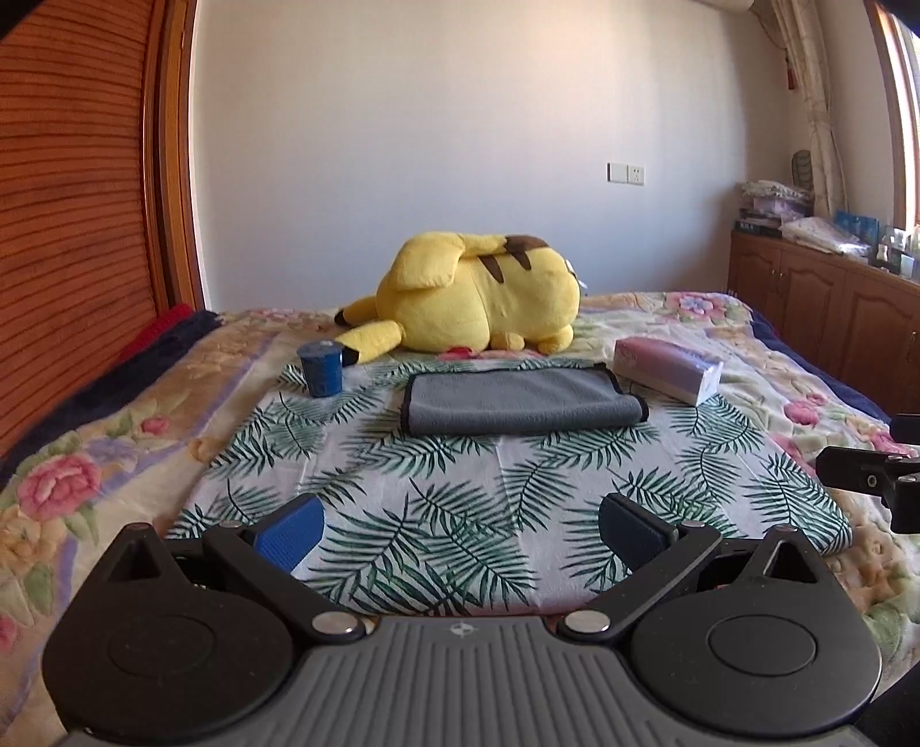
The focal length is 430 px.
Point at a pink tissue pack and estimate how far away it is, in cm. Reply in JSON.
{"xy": [678, 372], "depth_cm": 54.8}
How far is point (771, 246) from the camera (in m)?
1.373
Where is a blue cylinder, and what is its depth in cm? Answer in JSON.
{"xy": [321, 356], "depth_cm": 55.3}
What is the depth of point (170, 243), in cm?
75.1
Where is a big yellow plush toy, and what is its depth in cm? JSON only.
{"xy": [477, 294], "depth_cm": 76.2}
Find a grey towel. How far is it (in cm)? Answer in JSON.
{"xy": [544, 400], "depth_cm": 53.7}
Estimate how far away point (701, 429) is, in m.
0.483
